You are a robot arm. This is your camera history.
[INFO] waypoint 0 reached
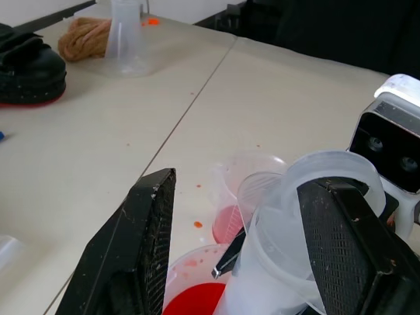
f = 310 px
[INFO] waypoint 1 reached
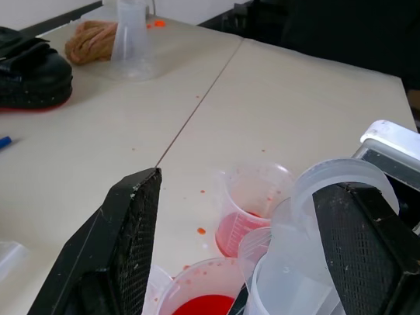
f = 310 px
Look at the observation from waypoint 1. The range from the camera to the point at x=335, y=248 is 3 inches.
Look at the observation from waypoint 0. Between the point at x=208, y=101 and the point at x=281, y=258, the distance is 17 inches.
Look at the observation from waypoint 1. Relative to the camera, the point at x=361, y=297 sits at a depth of 3 inches.
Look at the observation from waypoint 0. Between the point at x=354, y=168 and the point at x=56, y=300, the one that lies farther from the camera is the point at x=56, y=300.
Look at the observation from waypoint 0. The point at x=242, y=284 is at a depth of 6 inches.
